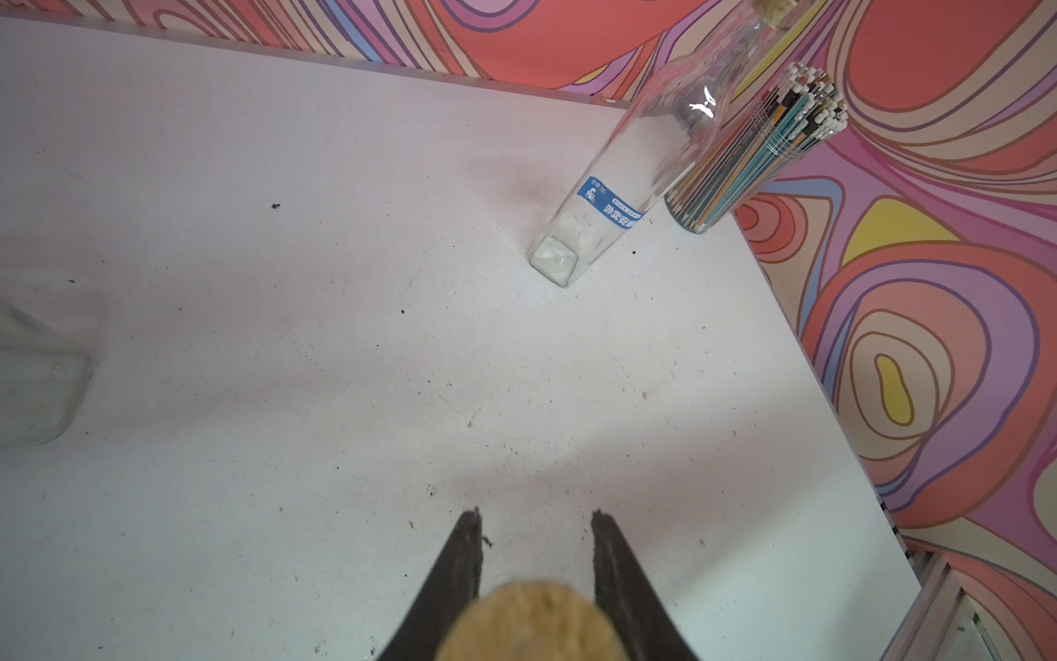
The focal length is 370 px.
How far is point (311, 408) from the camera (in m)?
0.254
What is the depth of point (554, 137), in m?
0.472
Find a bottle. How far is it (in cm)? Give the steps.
Pixel: (662, 136)
Endpoints: (628, 109), (699, 158)
Span in pixels = sqrt((699 - 628)**2 + (158 - 109)**2) = 86 px
Actual span ~ 5.7 cm
Depth = focal length * actual span / span in pixels = 370 * 5.7 / 86 = 24.5 cm
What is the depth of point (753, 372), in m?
0.468
